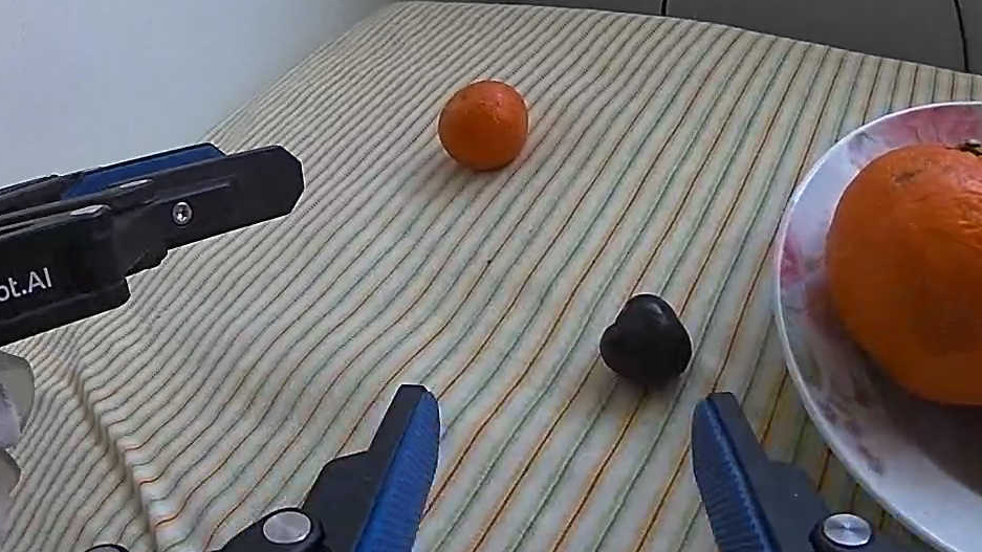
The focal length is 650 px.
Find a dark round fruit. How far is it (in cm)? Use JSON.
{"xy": [645, 353], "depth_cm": 17.5}
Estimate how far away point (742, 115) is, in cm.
26.7
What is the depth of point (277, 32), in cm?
40.0
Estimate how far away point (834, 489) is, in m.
0.146
